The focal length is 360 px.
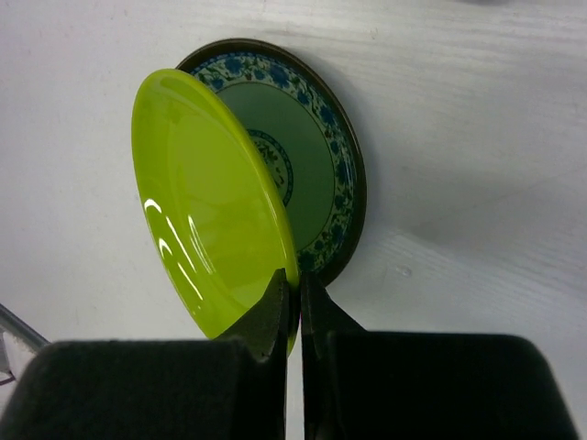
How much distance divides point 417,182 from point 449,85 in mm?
45

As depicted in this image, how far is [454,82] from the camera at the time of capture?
15.4cm

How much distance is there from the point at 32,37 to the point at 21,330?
0.407m

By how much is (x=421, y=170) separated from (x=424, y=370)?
0.152 metres

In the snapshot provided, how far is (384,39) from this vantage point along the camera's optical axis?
0.162 meters

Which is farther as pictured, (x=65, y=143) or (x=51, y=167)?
(x=51, y=167)

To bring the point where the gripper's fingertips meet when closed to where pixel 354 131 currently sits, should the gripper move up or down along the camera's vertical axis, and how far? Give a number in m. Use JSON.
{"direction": "up", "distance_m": 0.069}

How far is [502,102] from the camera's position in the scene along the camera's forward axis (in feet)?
0.485

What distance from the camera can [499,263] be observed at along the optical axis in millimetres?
168

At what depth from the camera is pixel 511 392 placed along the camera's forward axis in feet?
0.102

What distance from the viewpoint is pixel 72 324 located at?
41.3 cm

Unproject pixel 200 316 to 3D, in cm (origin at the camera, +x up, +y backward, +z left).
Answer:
(-5.7, -21.7, 5.9)

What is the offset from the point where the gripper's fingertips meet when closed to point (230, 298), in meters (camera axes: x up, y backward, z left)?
(-0.020, -0.059, 0.037)

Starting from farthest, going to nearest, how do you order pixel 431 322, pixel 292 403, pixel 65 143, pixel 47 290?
1. pixel 47 290
2. pixel 65 143
3. pixel 292 403
4. pixel 431 322

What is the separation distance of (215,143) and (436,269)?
0.128 m

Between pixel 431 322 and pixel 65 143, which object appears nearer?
pixel 431 322

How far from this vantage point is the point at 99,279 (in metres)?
0.352

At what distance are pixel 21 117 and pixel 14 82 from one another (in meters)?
0.030

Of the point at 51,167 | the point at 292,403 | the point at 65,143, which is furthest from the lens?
the point at 51,167

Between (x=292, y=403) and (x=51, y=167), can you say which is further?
(x=51, y=167)

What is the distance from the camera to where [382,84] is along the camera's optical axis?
0.169 metres

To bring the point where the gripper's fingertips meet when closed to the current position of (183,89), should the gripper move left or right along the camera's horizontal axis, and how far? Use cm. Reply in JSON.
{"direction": "left", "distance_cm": 4.9}

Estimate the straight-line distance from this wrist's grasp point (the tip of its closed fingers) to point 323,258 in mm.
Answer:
57

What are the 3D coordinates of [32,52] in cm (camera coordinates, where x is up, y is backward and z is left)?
(14.0, -29.3, 21.8)

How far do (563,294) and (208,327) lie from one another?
18.2 cm

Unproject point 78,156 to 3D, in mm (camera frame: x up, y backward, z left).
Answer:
(57, -306, 188)

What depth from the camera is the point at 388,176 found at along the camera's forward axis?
181mm
